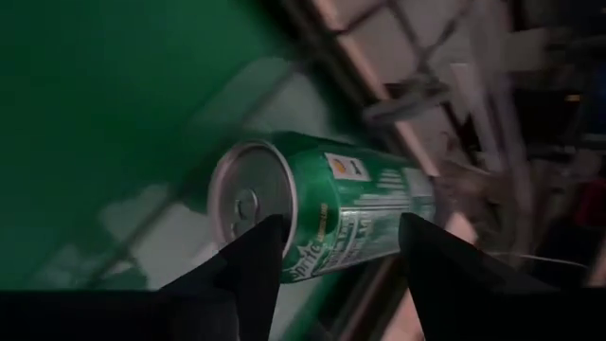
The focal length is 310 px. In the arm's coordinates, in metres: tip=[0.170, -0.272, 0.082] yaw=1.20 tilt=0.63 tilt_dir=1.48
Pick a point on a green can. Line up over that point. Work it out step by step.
Green can: pixel (330, 213)
Spot straight below the gripper: (321, 219)
Error right in the image ≈ 0.005 m
Error up in the image ≈ 0.001 m
Image right, in the arm's axes = (cos(yaw), sin(yaw)) = (cos(1.20), sin(1.20)) = (0.362, 0.932)
Image up, in the arm's axes = (-sin(yaw), cos(yaw)) = (-0.932, 0.362)
Move = error right × image right + error up × image up = 0.005 × (0.362, 0.932) + 0.001 × (-0.932, 0.362) = (0.001, 0.005) m
New position = tip + move = (0.170, -0.272) + (0.001, 0.005) = (0.171, -0.267) m
Distance to move = √(0.001² + 0.005²) = 0.005 m
Lined up to begin with (within 0.02 m)? 0.005 < 0.02, so yes
